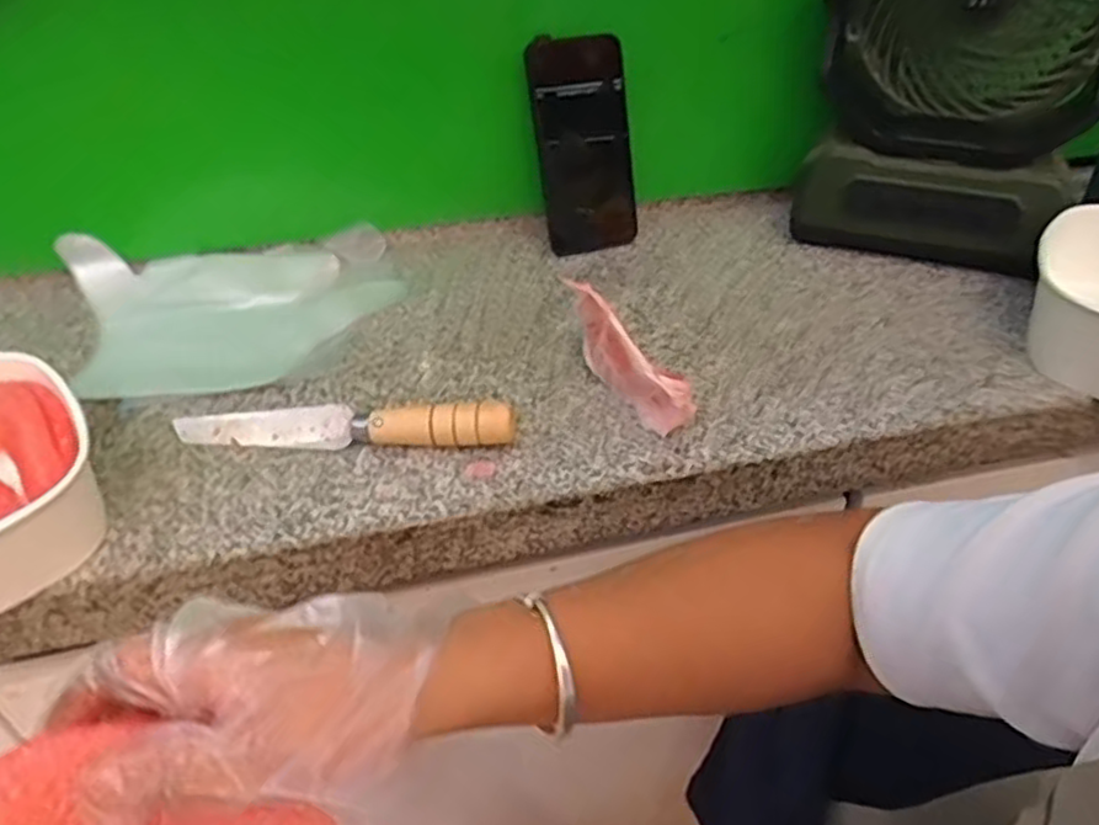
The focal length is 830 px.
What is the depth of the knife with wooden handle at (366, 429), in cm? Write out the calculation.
Endpoints: (172, 427), (517, 422)
True size ≈ 20.8 cm
Size in pixels = sqrt((517 - 172)^2 + (427 - 422)^2) = 345 px
Depth = focal length * true size / size in pixels = 830 * 20.8 / 345 = 50.0 cm
